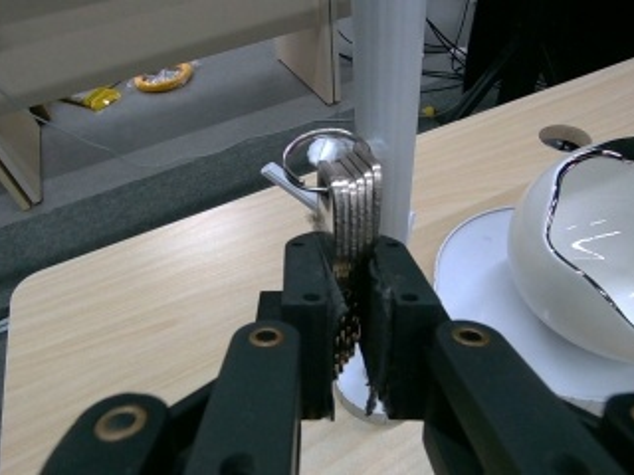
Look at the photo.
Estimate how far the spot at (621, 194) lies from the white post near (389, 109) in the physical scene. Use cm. 24.2 cm.
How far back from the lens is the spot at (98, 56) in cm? 115.1 cm.
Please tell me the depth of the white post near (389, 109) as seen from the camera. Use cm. 12.9 cm.
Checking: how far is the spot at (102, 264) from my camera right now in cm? 37.1 cm.
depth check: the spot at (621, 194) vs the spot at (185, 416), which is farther The spot at (621, 194).
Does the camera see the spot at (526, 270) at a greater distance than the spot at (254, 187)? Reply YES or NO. NO.
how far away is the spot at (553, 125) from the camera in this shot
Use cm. 46.6 cm.
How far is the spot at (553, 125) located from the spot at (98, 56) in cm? 115.5 cm.
